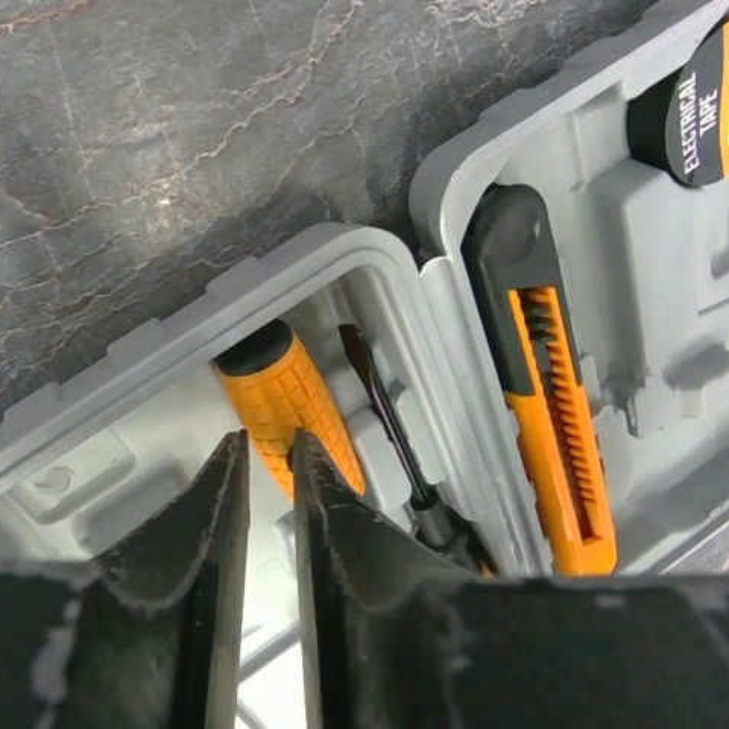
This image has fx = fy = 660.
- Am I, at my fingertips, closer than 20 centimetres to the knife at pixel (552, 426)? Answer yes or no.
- Yes
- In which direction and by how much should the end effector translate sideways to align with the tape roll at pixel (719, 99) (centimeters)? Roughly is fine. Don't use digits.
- Right twelve centimetres
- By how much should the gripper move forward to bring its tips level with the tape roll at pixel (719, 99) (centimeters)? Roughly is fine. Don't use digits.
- Eight centimetres
